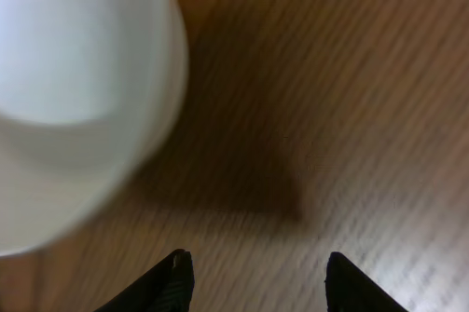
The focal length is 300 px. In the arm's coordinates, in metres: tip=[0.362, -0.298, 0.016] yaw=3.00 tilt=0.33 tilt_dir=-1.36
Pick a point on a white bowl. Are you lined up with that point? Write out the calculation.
White bowl: at (44, 172)
Going straight down, the gripper lands at: (262, 247)
Error right in the image ≈ -0.093 m
Error up in the image ≈ 0.027 m
Image right, in the arm's axes = (cos(yaw), sin(yaw)) = (cos(3.00), sin(3.00)) = (-0.990, 0.141)
Image up, in the arm's axes = (-sin(yaw), cos(yaw)) = (-0.141, -0.990)
Move = error right × image right + error up × image up = -0.093 × (-0.990, 0.141) + 0.027 × (-0.141, -0.990) = (0.088, -0.040) m
New position = tip + move = (0.362, -0.298) + (0.088, -0.040) = (0.450, -0.338) m
Distance to move = √(0.088² + (-0.040)²) = 0.097 m
Lined up (within 0.02 m)? 0.097 ≥ 0.02, so no
